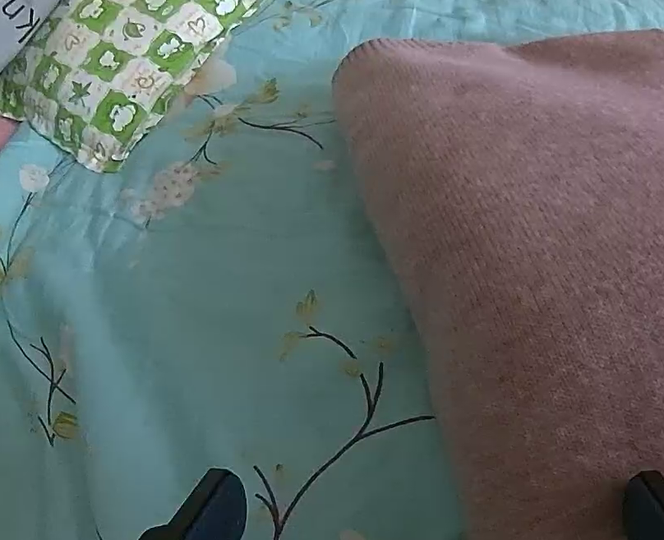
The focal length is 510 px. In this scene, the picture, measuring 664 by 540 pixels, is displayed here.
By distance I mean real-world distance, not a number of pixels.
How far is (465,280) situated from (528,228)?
24mm

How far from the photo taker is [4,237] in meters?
0.347

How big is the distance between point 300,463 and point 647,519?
0.378ft

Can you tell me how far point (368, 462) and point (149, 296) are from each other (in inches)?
6.00

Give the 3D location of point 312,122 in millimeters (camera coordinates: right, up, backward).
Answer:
(-15, 95, -318)

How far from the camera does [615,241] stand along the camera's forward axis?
4.89 inches

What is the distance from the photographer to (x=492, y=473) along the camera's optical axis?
0.117 meters

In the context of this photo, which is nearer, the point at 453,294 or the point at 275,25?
the point at 453,294

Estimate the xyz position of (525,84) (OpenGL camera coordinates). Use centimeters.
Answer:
(7.9, 8.3, -19.8)

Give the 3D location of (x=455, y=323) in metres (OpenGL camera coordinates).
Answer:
(0.034, -0.015, -0.138)

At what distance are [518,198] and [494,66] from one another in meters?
0.120

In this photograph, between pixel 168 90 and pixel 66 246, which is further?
pixel 168 90

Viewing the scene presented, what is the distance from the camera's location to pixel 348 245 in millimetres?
235

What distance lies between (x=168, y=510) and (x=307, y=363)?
0.255 feet

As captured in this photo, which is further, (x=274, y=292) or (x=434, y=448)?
(x=274, y=292)

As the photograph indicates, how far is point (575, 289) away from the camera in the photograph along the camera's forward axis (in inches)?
4.72

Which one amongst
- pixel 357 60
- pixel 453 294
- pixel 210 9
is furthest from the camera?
pixel 210 9

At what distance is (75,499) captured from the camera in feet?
0.561

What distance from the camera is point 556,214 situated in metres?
0.136

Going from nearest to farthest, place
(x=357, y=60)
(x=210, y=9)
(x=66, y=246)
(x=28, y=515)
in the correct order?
(x=28, y=515) < (x=357, y=60) < (x=66, y=246) < (x=210, y=9)

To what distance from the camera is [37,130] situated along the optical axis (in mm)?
418

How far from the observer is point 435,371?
0.145 meters
